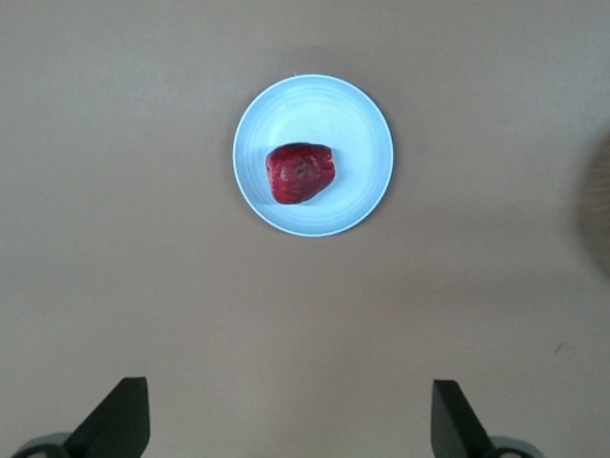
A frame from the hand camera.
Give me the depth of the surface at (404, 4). 572 mm.
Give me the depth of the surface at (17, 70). 621 mm.
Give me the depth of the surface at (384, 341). 651 mm.
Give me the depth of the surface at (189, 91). 611 mm.
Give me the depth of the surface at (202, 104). 612 mm.
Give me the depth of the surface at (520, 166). 596 mm.
